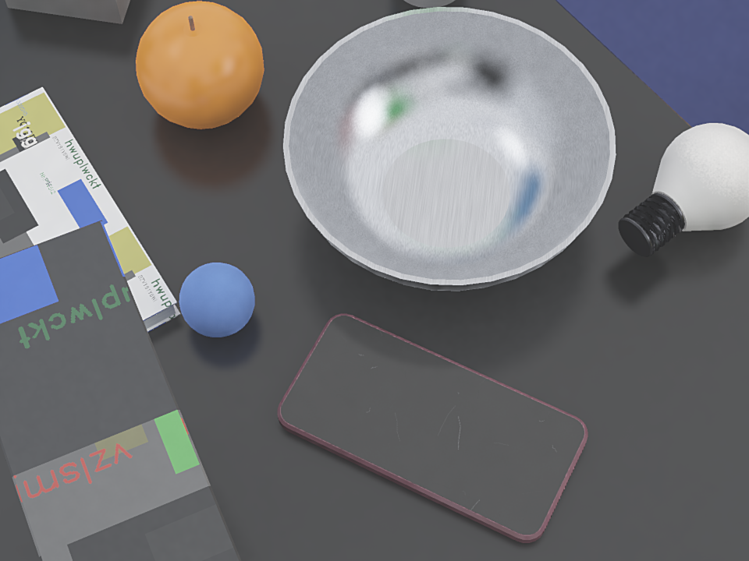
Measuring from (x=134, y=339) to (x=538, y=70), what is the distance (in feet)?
1.15

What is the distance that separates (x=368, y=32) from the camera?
0.80 m

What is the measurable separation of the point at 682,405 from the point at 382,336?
0.527 ft

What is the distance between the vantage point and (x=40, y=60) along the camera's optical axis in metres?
0.87

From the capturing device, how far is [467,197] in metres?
0.81

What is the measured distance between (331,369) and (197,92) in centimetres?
17.0

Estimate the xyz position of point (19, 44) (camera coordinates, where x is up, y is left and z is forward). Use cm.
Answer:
(14.2, 21.4, 87.3)

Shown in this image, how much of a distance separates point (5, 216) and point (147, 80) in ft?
0.36

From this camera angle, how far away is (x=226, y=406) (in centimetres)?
76.0

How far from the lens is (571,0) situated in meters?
1.94

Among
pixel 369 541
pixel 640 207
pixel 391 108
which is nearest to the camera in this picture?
pixel 369 541

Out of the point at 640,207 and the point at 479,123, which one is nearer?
the point at 640,207

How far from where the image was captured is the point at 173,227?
2.662 feet

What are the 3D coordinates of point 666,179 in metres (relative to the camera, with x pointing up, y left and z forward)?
(0.054, -0.156, 0.771)

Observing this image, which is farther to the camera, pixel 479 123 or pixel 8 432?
pixel 479 123

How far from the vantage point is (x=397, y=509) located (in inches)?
28.80

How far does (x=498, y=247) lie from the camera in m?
0.80

